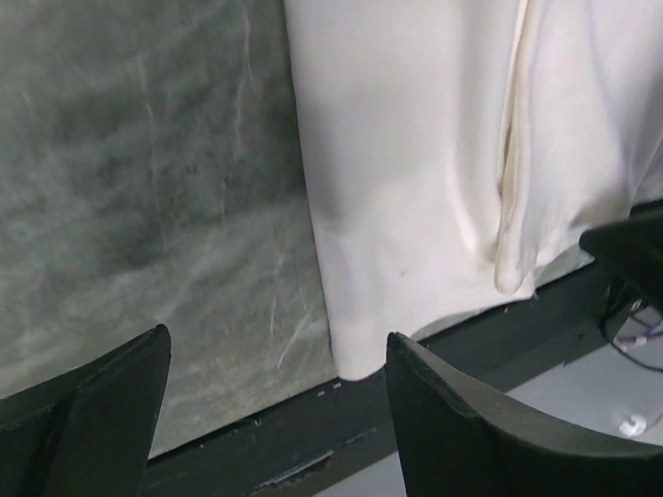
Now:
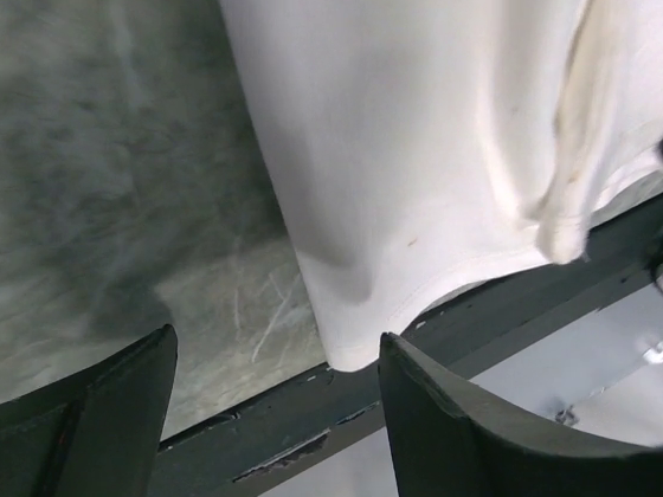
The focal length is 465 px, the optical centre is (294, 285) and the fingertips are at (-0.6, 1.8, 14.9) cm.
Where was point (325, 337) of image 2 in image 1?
[336, 348]
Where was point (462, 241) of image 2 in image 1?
[441, 277]
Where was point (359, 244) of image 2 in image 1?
[367, 265]
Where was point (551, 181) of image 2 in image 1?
[498, 231]
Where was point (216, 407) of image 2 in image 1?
[243, 410]
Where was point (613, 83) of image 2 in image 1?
[533, 164]
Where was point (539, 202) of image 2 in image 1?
[493, 248]
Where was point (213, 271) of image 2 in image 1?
[262, 280]
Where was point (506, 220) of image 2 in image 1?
[471, 262]
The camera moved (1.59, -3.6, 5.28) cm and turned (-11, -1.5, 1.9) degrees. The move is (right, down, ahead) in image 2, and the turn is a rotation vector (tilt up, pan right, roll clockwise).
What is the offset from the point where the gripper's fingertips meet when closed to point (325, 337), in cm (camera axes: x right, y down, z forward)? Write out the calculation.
Same point in image 1: (336, 348)
Lens distortion: small
Without the rotation = (336, 348) rotated by (11, 1.5, -1.9) degrees = (349, 257)
Disparity in y = 257 - 337 = -80 px
Pixels from centre = 257 - 285 = -28 px
Depth = (focal length × move down - pixels from centre × move ahead) / disparity = (465 × (-3.6) - (-28) × 5.28) / (-80) = (-1674 - (-147.84)) / (-80) = -1526.16 / (-80) = 19.1 cm
Right of the camera = (x - centre x) × depth / focal length = (325 - 294) × 19.1 / 465 = 1.3 cm
Down from the camera = (y - centre y) × depth / focal length = (337 - 285) × 19.1 / 465 = 2.1 cm
Offset = (right, down, depth) - fingertips = (1.3, 2.1, 19.1) - (-0.6, 1.8, 14.9) = (1.9, 0.3, 4.2) cm
Would closing now pinch that exact spot? no
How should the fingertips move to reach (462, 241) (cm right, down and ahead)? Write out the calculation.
Same point in image 1: (441, 277)
Lens distortion: small
Without the rotation = (441, 277) rotated by (11, 1.5, -1.9) degrees = (456, 181)
Disparity in y = 181 - 241 = -60 px
Pixels from centre = 181 - 285 = -104 px
Depth = (focal length × move down - pixels from centre × move ahead) / disparity = (465 × (-3.6) - (-104) × 5.28) / (-60) = (-1674 - (-549.12)) / (-60) = -1124.88 / (-60) = 18.7 cm
Right of the camera = (x - centre x) × depth / focal length = (462 - 294) × 18.7 / 465 = 6.8 cm
Down from the camera = (y - centre y) × depth / focal length = (241 - 285) × 18.7 / 465 = -1.8 cm
Offset = (right, down, depth) - fingertips = (6.8, -1.8, 18.7) - (-0.6, 1.8, 14.9) = (7.4, -3.6, 3.8) cm
Would closing now pinch that exact spot? no
